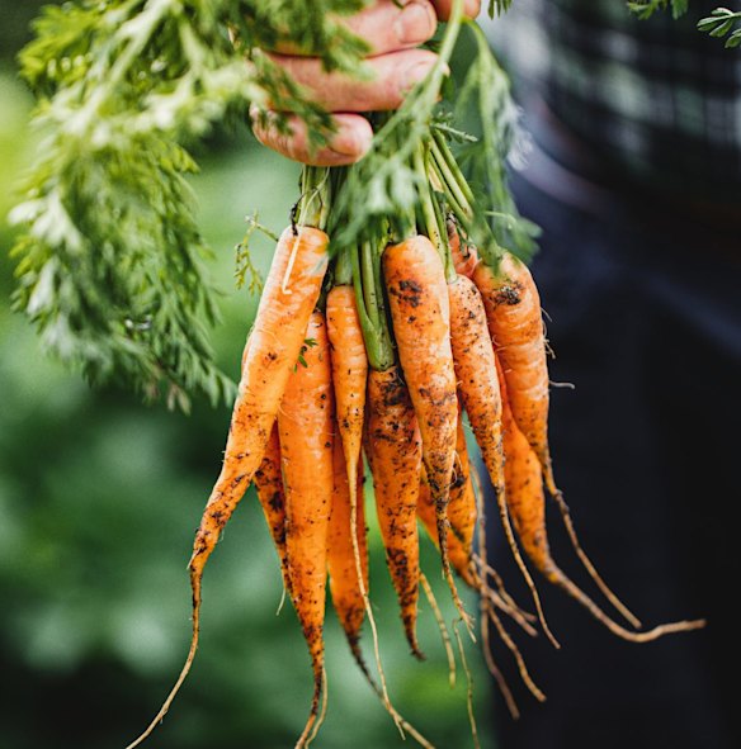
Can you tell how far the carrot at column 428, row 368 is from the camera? approximately 18.8 inches
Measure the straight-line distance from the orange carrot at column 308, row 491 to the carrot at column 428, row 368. approximately 2.7 inches
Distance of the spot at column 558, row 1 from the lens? approximately 29.9 inches
